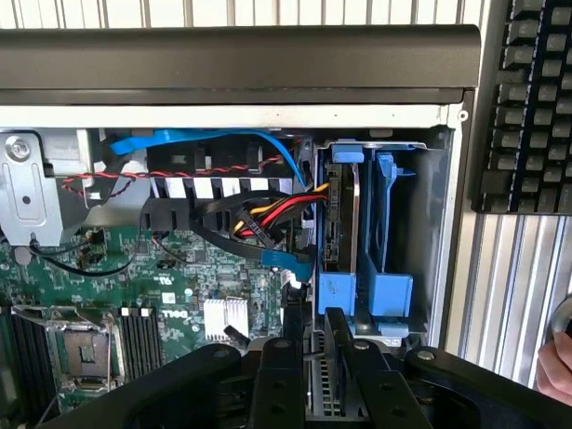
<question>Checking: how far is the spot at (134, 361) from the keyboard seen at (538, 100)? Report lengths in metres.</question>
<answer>Approximately 0.465 m.</answer>
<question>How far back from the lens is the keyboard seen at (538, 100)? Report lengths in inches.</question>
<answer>11.9 in.</answer>
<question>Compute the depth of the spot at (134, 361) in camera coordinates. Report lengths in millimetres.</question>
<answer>Roughly 397 mm.</answer>
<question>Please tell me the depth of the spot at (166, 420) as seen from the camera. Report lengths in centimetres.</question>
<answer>Somewhere near 8.4 cm.</answer>
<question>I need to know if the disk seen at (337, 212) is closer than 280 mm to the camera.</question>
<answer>Yes</answer>
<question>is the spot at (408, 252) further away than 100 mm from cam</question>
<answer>Yes</answer>
